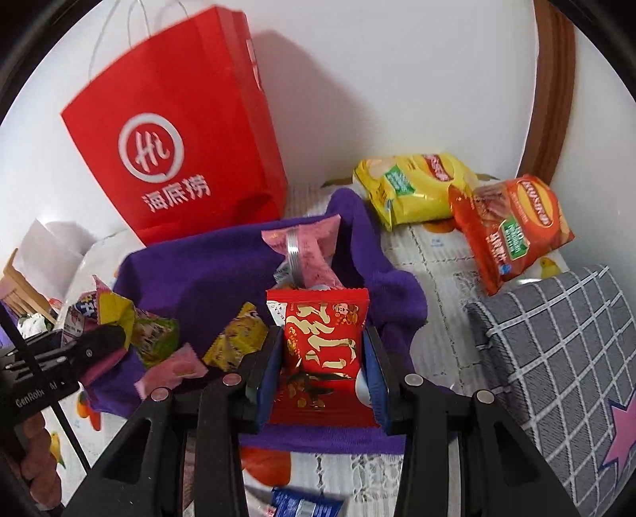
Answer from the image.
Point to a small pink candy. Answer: (171,374)
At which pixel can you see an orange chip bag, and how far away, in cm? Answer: (508,227), 19.7 cm
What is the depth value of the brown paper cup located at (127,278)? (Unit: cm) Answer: No brown paper cup in view, so I can't say.
